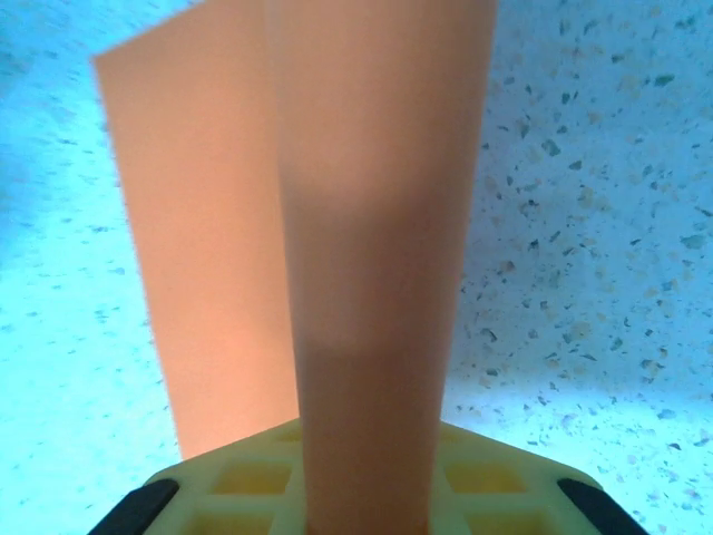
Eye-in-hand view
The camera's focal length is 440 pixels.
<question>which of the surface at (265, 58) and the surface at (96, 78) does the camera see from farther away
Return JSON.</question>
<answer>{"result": "surface at (96, 78)"}</answer>
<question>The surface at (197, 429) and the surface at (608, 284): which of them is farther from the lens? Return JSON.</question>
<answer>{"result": "surface at (197, 429)"}</answer>
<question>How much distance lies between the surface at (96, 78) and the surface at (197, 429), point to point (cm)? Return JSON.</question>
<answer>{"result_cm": 13.5}</answer>
